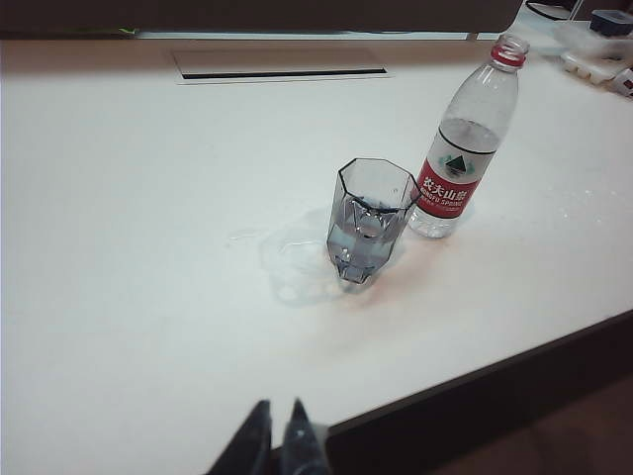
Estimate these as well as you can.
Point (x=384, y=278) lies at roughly 48.4 cm from the camera.
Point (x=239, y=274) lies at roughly 45.1 cm from the camera.
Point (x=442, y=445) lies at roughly 44.7 cm from the camera.
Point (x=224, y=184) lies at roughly 54.2 cm from the camera.
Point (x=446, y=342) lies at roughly 43.9 cm from the camera.
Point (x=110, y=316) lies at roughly 39.4 cm from the camera.
